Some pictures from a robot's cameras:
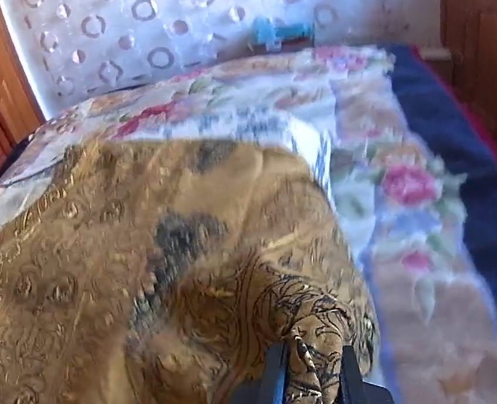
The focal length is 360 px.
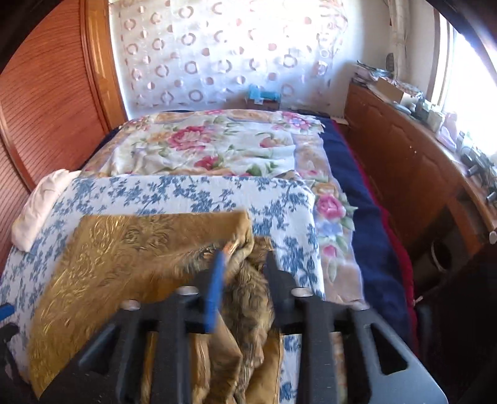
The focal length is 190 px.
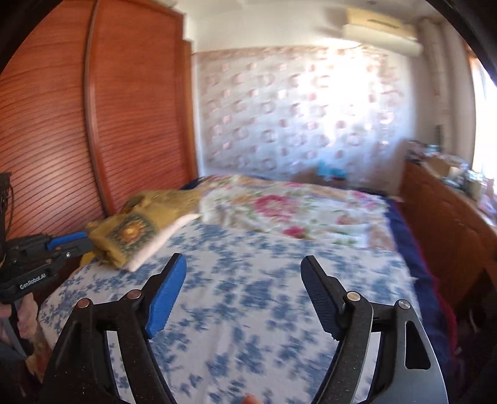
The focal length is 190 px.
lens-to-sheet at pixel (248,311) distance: 25.6 cm.
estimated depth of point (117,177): 80.4 cm.
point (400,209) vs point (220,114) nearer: Point (400,209).
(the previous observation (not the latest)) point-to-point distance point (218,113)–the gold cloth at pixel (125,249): 116.8 cm.
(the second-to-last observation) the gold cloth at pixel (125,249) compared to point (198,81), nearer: The gold cloth at pixel (125,249).
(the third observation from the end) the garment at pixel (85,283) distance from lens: 20.0 cm.
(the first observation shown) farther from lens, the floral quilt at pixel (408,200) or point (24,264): The floral quilt at pixel (408,200).
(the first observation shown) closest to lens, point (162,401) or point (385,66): Point (162,401).
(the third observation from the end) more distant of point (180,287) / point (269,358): Point (180,287).
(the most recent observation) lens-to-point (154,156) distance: 103.3 cm.
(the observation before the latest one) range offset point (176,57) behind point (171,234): 116.0 cm.
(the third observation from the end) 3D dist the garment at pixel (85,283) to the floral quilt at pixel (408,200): 52.3 cm.
